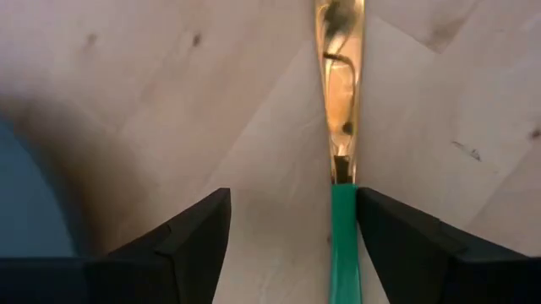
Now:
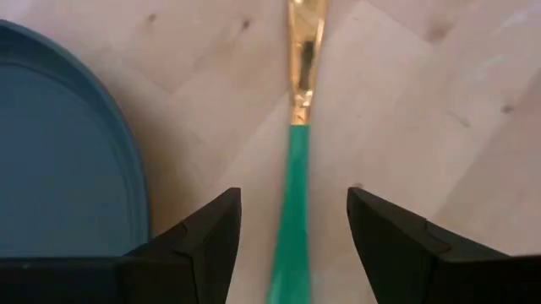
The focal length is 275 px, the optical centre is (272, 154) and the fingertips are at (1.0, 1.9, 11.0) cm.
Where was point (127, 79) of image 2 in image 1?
[71, 114]
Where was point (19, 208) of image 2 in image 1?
out of view
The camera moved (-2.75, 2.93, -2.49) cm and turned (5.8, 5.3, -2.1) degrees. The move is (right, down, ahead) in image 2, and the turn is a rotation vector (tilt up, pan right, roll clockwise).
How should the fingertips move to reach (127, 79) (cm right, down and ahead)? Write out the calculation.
In image 1: (71, 114)
Lens distortion: small
Corrected for the turn = (71, 114) rotated by (-5.8, -5.3, 2.1) degrees = (33, 132)
Disparity in x = 33 - 127 = -94 px
Pixels from centre = 33 - 272 = -239 px
Depth = (focal length * move right - pixels from centre * move ahead) / disparity = (275 * (-2.75) - (-239) * (-2.49)) / (-94) = (-756.25 - 595.11) / (-94) = -1351.36 / (-94) = 14.4 cm
Right of the camera = (x - centre x) * depth / focal length = (127 - 272) * 14.4 / 275 = -7.6 cm
Down from the camera = (y - centre y) * depth / focal length = (79 - 154) * 14.4 / 275 = -3.9 cm
From the fingertips = (right, down, depth) - fingertips = (-7.6, -3.9, 14.4) - (1.0, 1.9, 11.0) = (-8.6, -5.8, 3.4) cm
Between the fingers? no
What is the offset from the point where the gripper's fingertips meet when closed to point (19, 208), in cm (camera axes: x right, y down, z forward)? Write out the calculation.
In image 1: out of view, so can't triangulate
Estimated depth ≈ 12.8 cm
Right of the camera ≈ -12.0 cm
Down from the camera ≈ 2.5 cm
From the fingertips = (right, down, depth) - fingertips = (-12.0, 2.5, 12.8) - (1.0, 1.9, 11.0) = (-13.0, 0.6, 1.8) cm
Between the fingers? no
